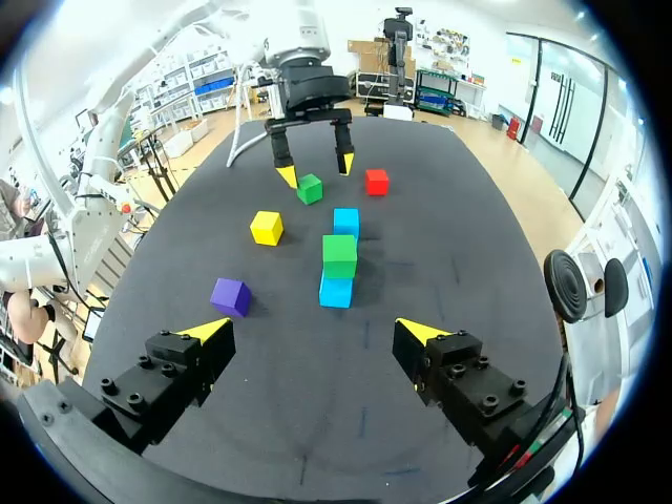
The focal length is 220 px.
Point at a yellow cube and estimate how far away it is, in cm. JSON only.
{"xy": [267, 228], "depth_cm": 26.0}
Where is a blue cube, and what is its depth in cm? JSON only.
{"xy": [334, 289], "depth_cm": 20.8}
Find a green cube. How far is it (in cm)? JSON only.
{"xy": [339, 247], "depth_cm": 19.7}
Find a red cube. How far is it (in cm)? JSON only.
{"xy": [376, 177], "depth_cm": 32.1}
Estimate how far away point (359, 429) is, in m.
0.141
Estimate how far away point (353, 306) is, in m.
0.223
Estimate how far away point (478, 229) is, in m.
0.280
